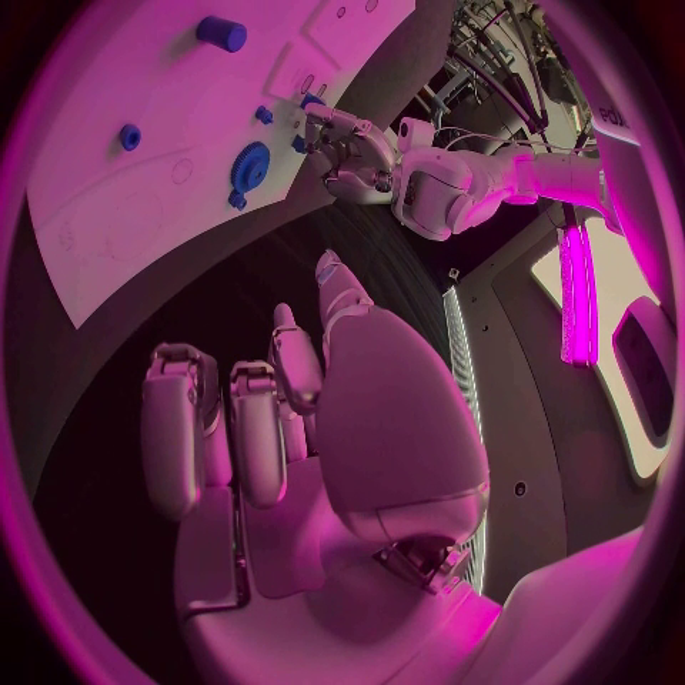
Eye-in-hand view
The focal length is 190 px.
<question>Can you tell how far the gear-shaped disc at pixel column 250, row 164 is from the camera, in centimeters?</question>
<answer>19.0 centimeters</answer>
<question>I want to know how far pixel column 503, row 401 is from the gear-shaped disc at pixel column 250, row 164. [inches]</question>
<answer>74.4 inches</answer>
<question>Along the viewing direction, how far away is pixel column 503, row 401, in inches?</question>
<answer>47.7 inches</answer>
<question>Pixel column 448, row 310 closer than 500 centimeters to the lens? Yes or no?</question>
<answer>yes</answer>
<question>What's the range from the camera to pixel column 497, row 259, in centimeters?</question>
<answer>213.6 centimeters</answer>
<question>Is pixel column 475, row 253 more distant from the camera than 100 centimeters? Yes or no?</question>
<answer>yes</answer>
